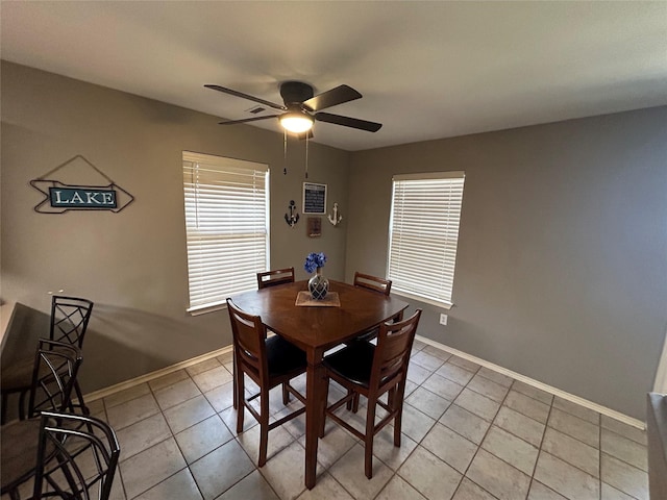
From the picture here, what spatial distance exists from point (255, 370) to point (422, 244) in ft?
7.64

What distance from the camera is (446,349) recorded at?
3.06 m

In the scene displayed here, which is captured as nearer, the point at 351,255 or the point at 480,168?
the point at 480,168

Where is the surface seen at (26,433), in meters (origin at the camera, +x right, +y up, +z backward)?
(-1.27, -0.76, -1.12)

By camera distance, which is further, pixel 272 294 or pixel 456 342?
pixel 456 342

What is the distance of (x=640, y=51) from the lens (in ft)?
4.26

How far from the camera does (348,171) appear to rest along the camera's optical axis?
3.82 metres

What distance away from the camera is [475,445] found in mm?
1845

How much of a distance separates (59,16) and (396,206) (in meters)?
3.01

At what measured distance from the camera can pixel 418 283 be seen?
329 centimetres

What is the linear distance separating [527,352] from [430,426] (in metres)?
1.27

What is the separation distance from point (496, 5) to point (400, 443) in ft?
7.82

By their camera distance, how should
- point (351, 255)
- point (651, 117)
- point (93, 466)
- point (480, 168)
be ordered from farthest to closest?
point (351, 255), point (480, 168), point (651, 117), point (93, 466)

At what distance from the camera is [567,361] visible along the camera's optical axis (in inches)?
91.8

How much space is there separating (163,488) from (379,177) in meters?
3.38

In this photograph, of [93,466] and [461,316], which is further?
[461,316]

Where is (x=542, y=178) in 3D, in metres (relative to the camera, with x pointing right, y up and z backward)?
(1.81, 0.62, -2.35)

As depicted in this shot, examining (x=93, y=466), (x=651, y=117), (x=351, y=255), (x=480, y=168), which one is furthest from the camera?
(x=351, y=255)

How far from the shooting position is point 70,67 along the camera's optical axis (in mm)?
1651

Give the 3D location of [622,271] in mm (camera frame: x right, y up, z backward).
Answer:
(2203, -163, -2059)

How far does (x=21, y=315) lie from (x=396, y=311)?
8.25 feet

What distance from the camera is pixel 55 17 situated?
1200 mm

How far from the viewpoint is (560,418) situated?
2.12 meters
